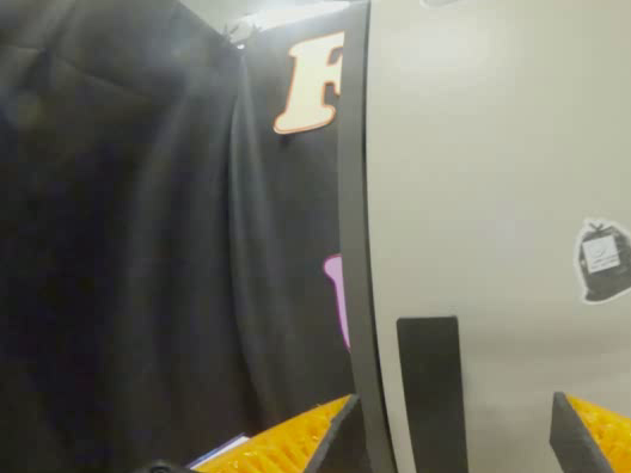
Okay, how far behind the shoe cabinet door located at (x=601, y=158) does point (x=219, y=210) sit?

32.0 inches, approximately.

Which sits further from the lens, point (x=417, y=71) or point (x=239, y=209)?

The more distant is point (x=239, y=209).

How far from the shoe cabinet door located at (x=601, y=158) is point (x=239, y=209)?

Around 34.7 inches, point to point.

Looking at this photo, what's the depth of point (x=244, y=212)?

38.2 inches or so.

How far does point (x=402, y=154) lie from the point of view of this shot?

Its depth is about 8.4 inches.

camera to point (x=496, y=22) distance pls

About 7.5 inches from the camera.

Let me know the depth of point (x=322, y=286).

Somewhere near 34.2 inches.

